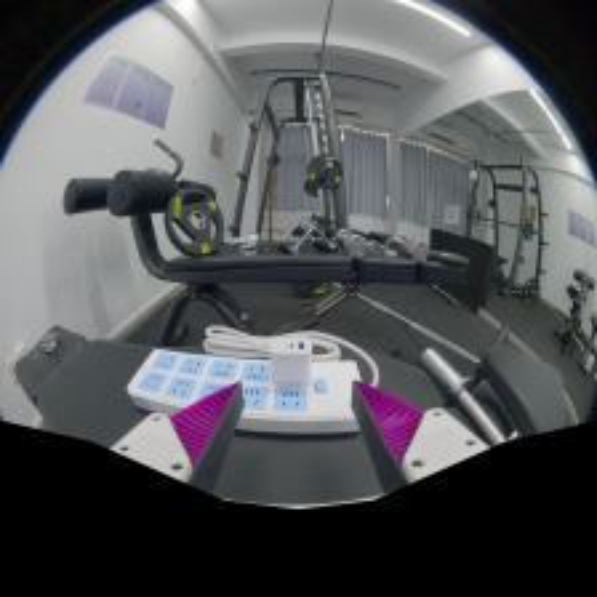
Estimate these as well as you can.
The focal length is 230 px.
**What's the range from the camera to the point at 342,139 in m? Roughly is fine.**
Approximately 3.7 meters.

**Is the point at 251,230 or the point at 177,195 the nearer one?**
It's the point at 177,195.

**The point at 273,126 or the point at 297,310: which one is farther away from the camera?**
My answer is the point at 273,126.

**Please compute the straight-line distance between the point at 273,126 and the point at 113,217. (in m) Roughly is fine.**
It's about 2.4 meters.

